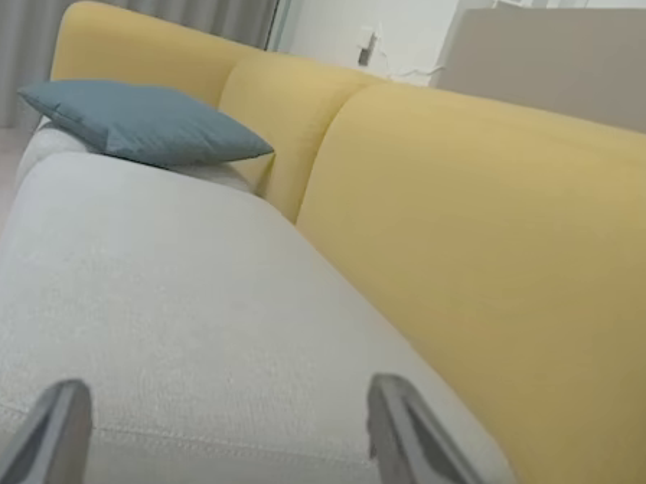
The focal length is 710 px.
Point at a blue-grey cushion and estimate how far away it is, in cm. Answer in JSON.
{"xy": [143, 123], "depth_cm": 160.3}
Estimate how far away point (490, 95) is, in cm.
155.8
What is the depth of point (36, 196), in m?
1.129
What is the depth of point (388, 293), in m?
1.129
